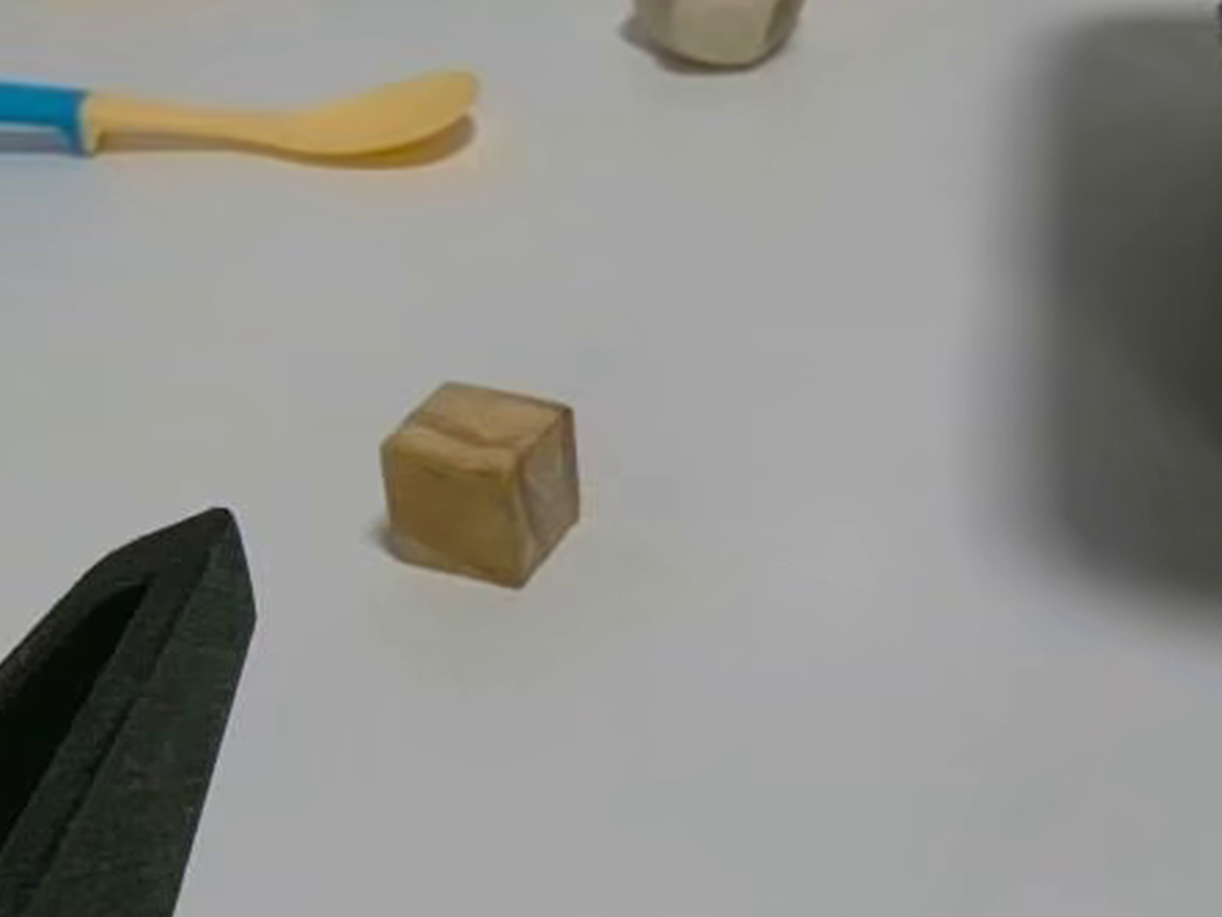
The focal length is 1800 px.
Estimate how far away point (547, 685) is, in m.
0.300
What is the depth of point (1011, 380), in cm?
37.8
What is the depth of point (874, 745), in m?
0.289
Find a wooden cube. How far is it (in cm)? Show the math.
Position in the image: (479, 448)
Opposite edges: (382, 463), (578, 503)
Apparent size = sqrt((578 - 382)^2 + (503 - 463)^2) = 200 px
Physical size ≈ 3.6 cm
Depth = focal length * physical size / apparent size = 1800 * 3.6 / 200 = 32.4 cm
